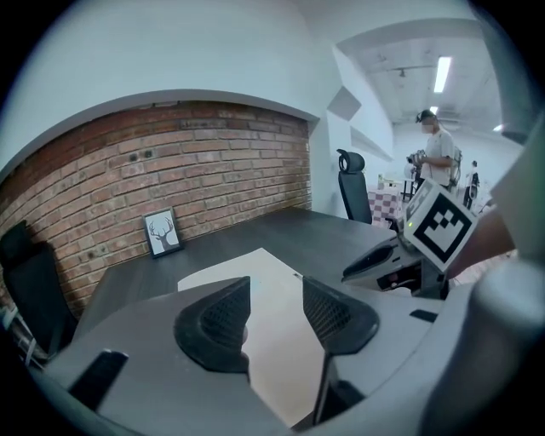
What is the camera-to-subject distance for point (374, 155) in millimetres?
1967

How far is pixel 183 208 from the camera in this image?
20.97 inches

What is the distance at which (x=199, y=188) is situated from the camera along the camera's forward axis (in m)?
0.562

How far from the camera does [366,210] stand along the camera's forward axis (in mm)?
798

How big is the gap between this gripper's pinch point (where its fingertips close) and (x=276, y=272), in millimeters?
183

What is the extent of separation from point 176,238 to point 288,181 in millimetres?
752

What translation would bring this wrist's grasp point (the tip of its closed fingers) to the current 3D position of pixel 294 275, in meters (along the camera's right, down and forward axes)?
(0.033, 0.075, 0.153)

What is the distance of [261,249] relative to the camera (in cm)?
36.3

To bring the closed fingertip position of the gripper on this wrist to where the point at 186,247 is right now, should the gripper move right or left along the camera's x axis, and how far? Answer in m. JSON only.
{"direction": "left", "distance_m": 0.405}

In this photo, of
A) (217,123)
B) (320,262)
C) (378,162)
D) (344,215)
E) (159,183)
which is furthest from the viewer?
(378,162)

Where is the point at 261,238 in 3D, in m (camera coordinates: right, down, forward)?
(-0.063, 0.092, 0.543)

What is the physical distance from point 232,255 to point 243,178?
0.438 m

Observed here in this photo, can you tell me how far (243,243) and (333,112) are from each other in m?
1.099

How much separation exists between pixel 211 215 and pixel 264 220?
0.287 meters

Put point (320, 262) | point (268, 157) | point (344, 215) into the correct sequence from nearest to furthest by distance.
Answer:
1. point (320, 262)
2. point (268, 157)
3. point (344, 215)

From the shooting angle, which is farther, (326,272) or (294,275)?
(326,272)

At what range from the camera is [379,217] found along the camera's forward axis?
3.884ft

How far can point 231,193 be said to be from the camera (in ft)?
2.185

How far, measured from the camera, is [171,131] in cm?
41.8

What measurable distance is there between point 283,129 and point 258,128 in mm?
194

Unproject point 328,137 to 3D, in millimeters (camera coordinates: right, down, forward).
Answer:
(377, -567, 795)

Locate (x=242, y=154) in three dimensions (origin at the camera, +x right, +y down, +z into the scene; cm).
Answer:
(-18.3, -34.2, 65.3)

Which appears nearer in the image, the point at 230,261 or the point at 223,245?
the point at 230,261

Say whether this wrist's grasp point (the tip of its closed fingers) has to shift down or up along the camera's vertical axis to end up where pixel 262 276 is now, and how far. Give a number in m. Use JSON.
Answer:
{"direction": "down", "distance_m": 0.081}

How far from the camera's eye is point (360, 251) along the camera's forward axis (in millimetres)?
373

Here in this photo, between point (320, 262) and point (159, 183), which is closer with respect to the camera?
point (320, 262)

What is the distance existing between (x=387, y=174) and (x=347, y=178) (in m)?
3.054
